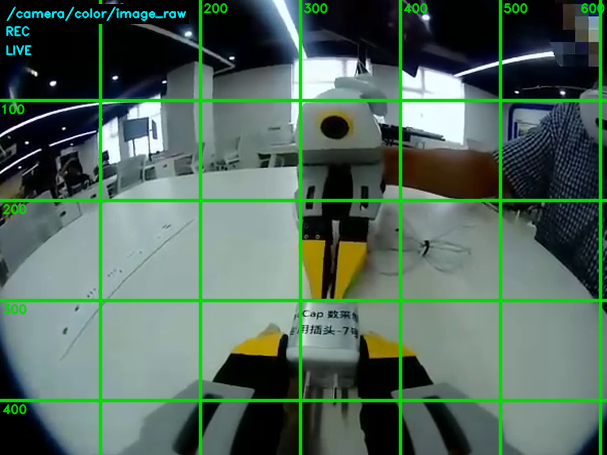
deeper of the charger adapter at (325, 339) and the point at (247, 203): The point at (247, 203)
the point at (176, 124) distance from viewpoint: 3.21 m
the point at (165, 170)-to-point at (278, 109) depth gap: 1.60 m
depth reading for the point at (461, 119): 3.26 m
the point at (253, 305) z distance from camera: 0.16 m
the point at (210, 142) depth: 3.77 m
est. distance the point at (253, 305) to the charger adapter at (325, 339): 0.09 m
